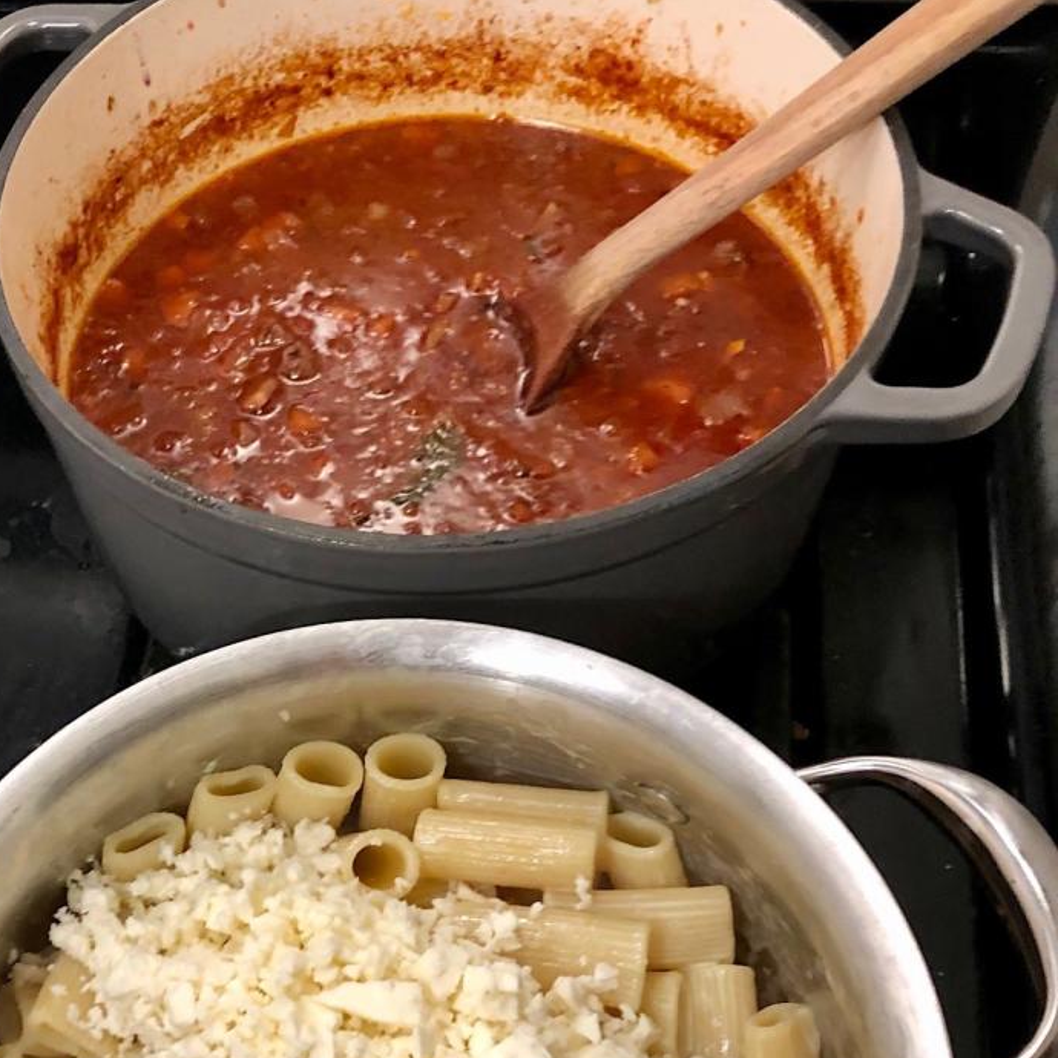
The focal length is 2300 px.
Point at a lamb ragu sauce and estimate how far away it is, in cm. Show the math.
Position in the image: (411, 341)
Opposite edges: (82, 335), (818, 335)
Apparent size = 818 − 82 = 736 px
Physical size ≈ 22.8 cm
Distance from the camera = focal length × physical size / apparent size = 2300 × 22.8 / 736 = 71.2 cm
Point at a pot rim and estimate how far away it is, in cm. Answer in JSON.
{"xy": [468, 538], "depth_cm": 56.6}
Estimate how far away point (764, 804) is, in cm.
55.9
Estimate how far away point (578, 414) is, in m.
0.69
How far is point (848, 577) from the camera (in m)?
0.70
